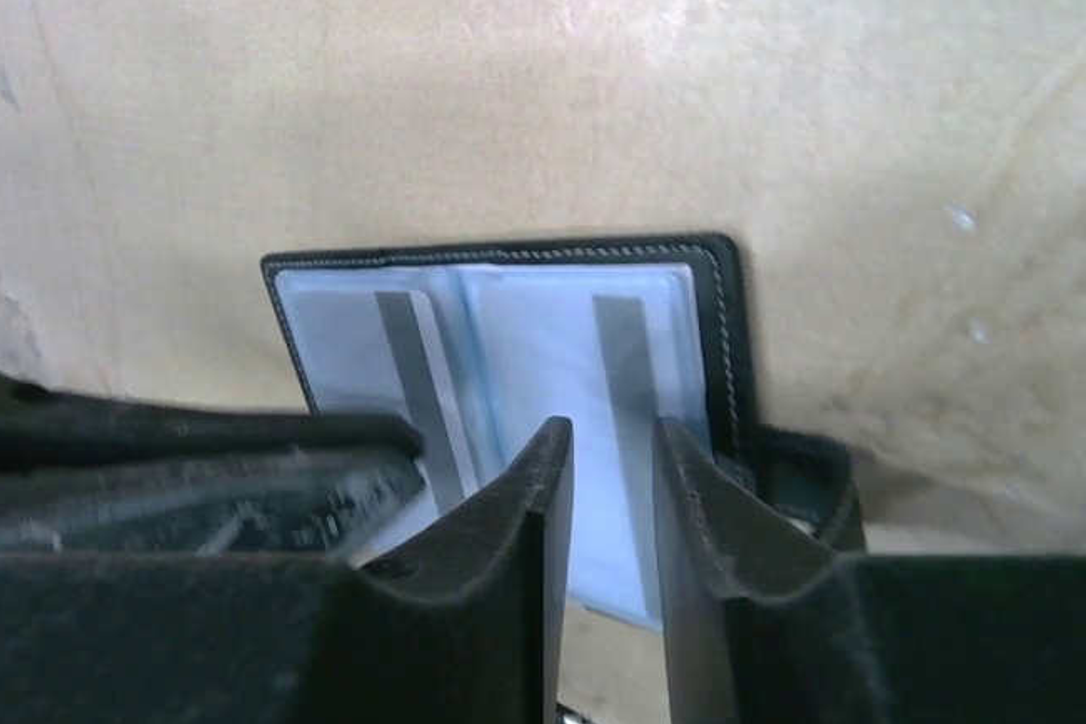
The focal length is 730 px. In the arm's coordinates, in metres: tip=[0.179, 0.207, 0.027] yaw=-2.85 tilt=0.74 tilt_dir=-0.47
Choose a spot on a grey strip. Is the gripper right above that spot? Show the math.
Grey strip: at (396, 302)
Going straight down, the gripper lands at: (642, 406)
Offset right in the picture ≈ -0.074 m
Offset up in the picture ≈ 0.011 m
Picture right, in the arm's axes = (cos(yaw), sin(yaw)) = (cos(-2.85), sin(-2.85)) = (-0.958, -0.287)
Picture up, in the arm's axes = (-sin(yaw), cos(yaw)) = (0.287, -0.958)
Move = offset right × picture right + offset up × picture up = -0.074 × (-0.958, -0.287) + 0.011 × (0.287, -0.958) = (0.074, 0.011) m
New position = tip + move = (0.179, 0.207) + (0.074, 0.011) = (0.253, 0.218) m
Distance to move = √(0.074² + 0.011²) = 0.075 m
Lined up (within 0.02 m)? 0.075 ≥ 0.02, so no
